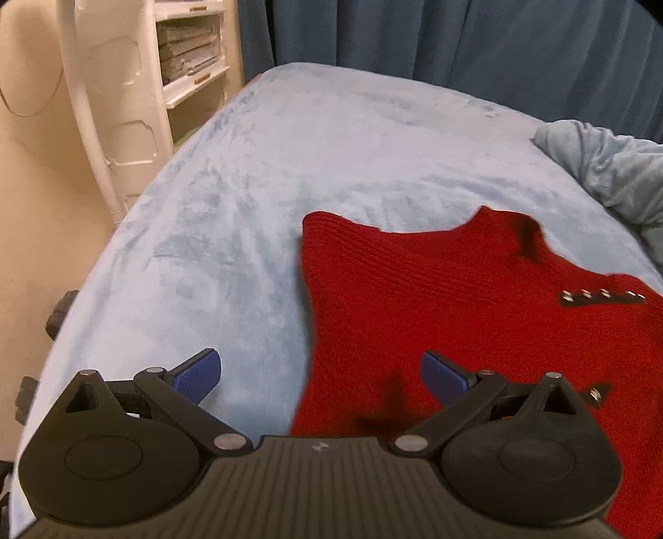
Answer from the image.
Q1. Which is farther away in this picture, the surface at (385, 20) or the white fan stand at (89, 124)? Return JSON.
A1. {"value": "surface at (385, 20)"}

Q2. Say which is more distant from the camera: the red knitted sweater at (456, 299) or the pale blue bed cover at (289, 165). Return JSON.
A2. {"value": "pale blue bed cover"}

Q3. Which is further off, the surface at (296, 161) or the surface at (107, 271)? Return JSON.
A3. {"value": "surface at (296, 161)"}

Q4. What's the camera depth reading for the surface at (356, 329)? Report lengths in centimetres. Return JSON.
A4. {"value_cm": 21.4}

